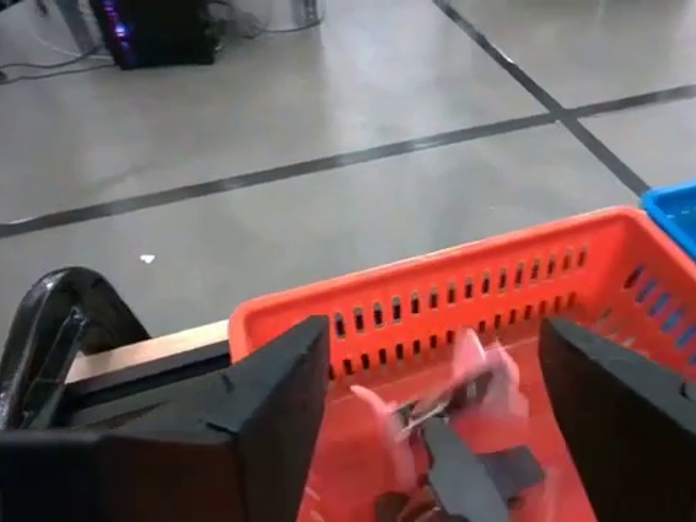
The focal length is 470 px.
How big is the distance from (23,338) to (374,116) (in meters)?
1.921

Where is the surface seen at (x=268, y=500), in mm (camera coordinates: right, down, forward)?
(-12, 36, 71)

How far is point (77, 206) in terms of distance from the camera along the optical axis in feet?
5.621

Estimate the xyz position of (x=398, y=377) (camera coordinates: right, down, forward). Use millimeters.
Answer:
(20, 46, 185)

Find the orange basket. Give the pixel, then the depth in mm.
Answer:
(609,268), 176 mm

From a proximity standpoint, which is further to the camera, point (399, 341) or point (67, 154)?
point (67, 154)

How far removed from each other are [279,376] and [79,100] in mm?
2581

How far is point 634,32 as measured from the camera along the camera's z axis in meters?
2.381

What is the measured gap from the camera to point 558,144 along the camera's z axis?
1.738 metres

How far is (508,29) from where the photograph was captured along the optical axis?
8.173 feet

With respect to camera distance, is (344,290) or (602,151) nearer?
(344,290)

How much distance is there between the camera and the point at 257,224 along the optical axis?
5.153 feet

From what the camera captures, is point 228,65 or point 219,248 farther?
point 228,65

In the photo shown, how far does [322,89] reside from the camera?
216.8 cm

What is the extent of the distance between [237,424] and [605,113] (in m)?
2.193

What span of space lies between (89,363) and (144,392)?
0.031 metres

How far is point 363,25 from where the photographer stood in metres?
2.629

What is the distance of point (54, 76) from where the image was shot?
2413 mm
